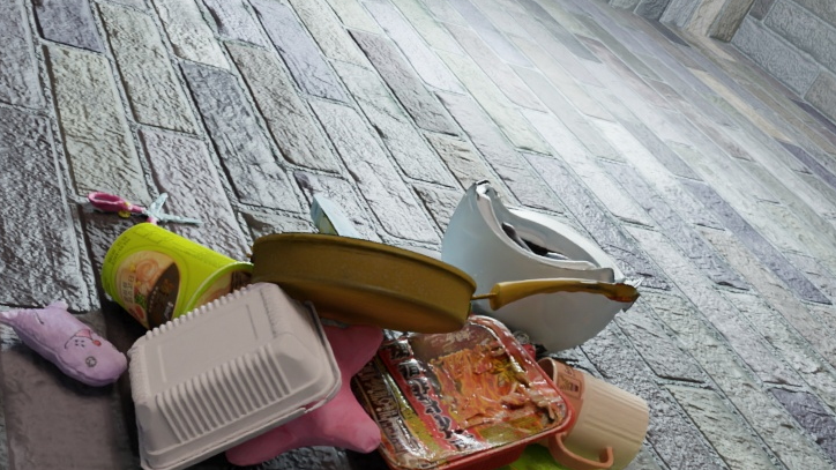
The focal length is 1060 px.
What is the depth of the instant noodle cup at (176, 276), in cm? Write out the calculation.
Endpoints: (118, 236), (242, 286)
Actual size ≈ 12.3 cm
Size in pixels = √((242 - 118)² + (286 - 236)²) = 134 px
Depth = focal length · actual size / size in pixels = 1060 · 12.3 / 134 = 97.3 cm
